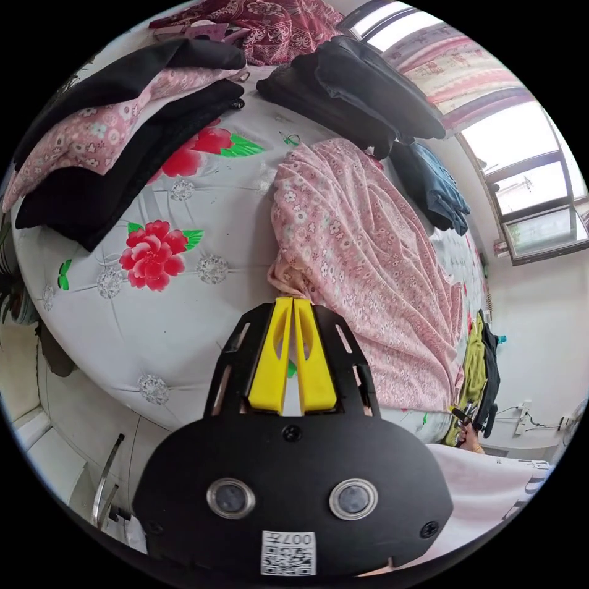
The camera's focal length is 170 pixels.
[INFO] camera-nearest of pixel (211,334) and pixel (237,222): pixel (211,334)
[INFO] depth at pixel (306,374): 7.0 cm
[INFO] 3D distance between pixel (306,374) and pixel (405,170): 59.3 cm
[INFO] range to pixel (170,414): 11.6 cm
